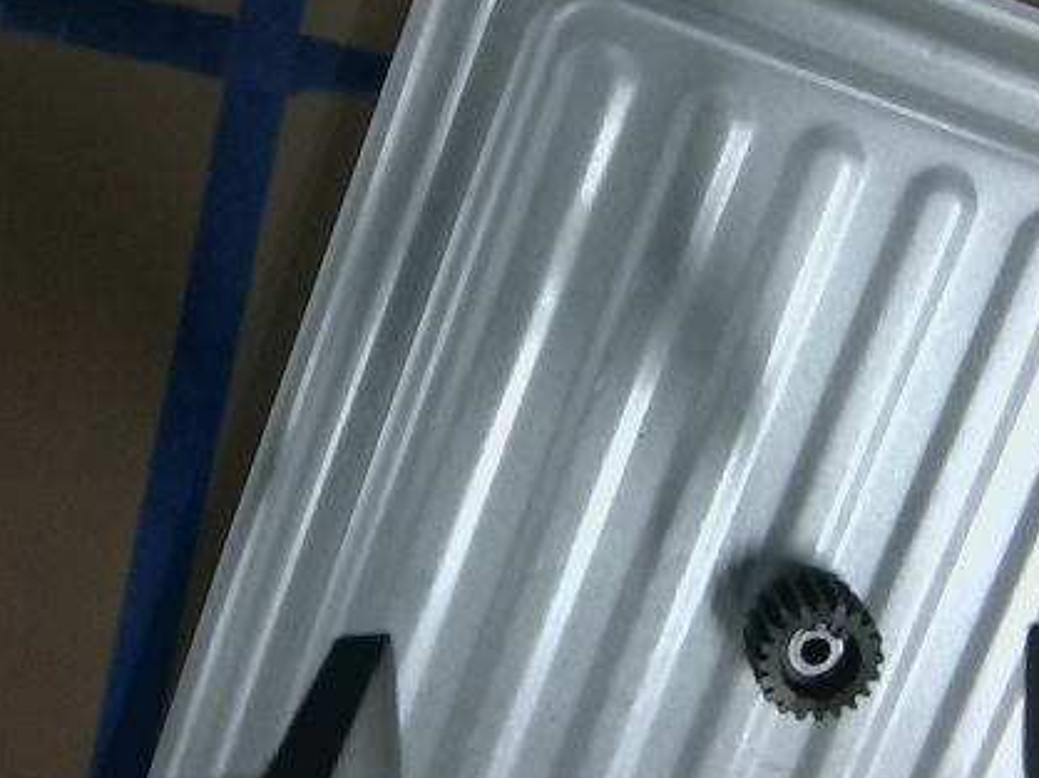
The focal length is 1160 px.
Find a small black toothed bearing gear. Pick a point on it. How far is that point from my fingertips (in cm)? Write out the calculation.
Where the fingertips would meet: at (704, 667), depth ≈ 16.0 cm
Small black toothed bearing gear: at (816, 649), depth ≈ 19.3 cm
Forward = object depth − fingertip depth = 19.3 − 16.0 = 3.3 cm
Right of the fingertips ≈ 2.1 cm
Down from the fingertips ≈ 0.9 cm
Distance = √(forward² + right² + down²) = √(3.3² + 2.1² + 0.9²) = 4.0 cm
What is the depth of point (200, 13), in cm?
18.3
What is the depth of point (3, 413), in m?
0.189
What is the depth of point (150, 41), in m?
0.183
